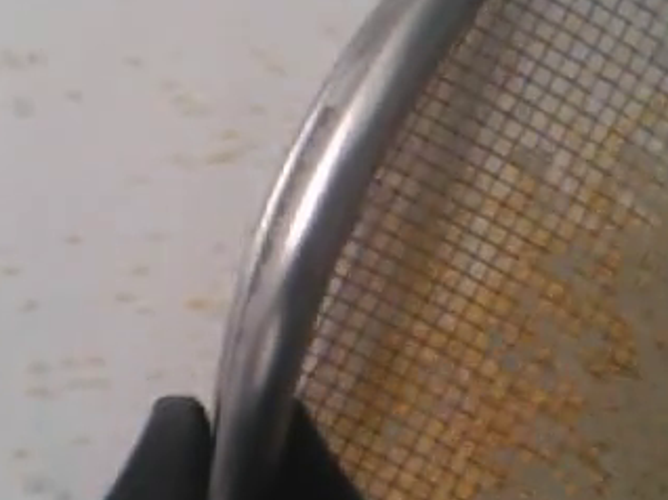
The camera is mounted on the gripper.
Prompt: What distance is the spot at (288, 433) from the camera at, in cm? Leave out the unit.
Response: 10.5

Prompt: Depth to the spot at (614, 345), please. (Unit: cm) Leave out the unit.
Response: 19.5

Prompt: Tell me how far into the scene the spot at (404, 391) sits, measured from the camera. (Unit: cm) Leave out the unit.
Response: 18.4

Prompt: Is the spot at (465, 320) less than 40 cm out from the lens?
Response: Yes.

